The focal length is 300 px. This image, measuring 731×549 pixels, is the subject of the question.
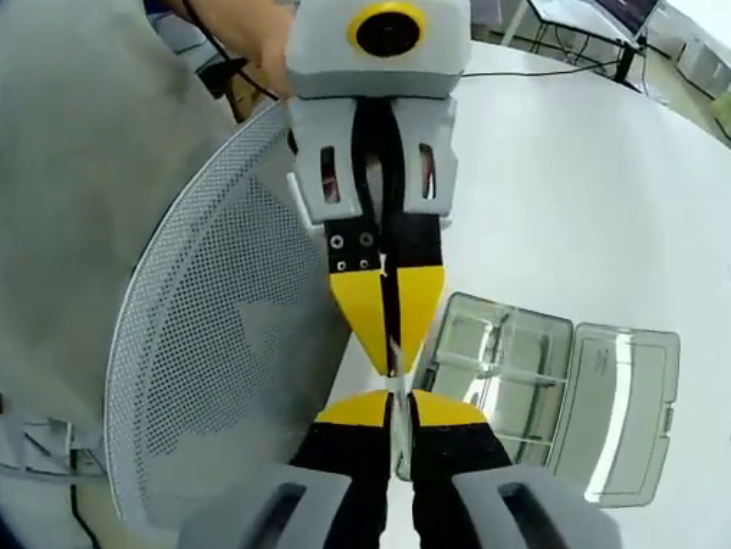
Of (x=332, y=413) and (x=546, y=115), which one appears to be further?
(x=546, y=115)

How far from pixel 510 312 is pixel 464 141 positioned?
259 millimetres

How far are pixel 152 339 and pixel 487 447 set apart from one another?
22.0cm

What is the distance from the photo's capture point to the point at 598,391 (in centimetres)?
19.2

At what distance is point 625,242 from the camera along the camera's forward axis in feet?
0.921

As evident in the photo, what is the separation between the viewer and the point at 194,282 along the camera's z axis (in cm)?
21.1

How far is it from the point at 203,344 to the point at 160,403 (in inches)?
2.51

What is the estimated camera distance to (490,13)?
2.033 ft

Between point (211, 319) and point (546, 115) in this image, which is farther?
point (546, 115)

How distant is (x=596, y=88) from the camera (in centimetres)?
41.4

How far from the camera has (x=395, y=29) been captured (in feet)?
0.256

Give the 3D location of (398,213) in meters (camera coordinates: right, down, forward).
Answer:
(0.014, -0.026, 0.125)

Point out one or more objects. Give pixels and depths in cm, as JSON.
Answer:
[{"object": "divider", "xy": [401, 374], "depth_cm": 12.0}, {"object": "worktop", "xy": [596, 194], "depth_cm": 31.4}, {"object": "case", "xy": [553, 388], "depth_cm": 21.3}]

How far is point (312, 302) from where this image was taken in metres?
0.303

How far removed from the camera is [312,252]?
0.974 ft

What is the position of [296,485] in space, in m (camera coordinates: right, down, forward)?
(-0.016, 0.047, 0.054)

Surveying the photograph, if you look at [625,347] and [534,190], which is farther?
[534,190]

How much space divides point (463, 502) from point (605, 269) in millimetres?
348
